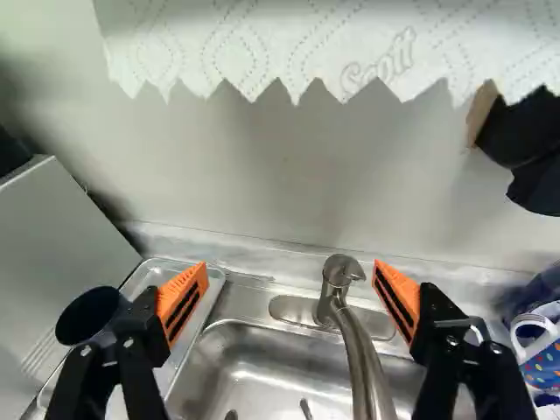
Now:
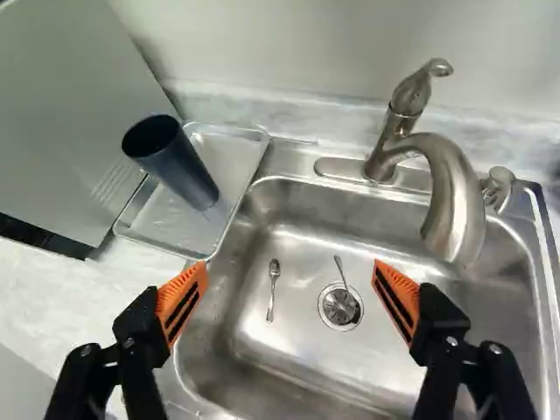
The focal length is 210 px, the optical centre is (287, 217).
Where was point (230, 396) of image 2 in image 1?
out of view
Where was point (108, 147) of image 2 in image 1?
[47, 310]
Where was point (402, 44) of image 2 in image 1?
[331, 216]
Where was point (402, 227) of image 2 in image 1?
hidden
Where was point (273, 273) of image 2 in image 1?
out of view
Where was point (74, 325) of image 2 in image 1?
out of view
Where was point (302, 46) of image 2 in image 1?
[251, 211]
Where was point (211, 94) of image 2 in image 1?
[172, 237]
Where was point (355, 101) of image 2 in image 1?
[302, 249]
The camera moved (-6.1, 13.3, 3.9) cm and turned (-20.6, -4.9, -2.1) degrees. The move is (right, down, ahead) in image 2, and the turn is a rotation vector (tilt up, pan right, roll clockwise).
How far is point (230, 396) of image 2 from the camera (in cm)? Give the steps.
Match in image 1: out of view, so can't triangulate
Estimated depth ≈ 32.6 cm
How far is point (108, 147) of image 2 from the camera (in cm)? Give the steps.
Match in image 1: (47, 310)
Lens distortion: too large to triangulate
Estimated depth ≈ 36.8 cm
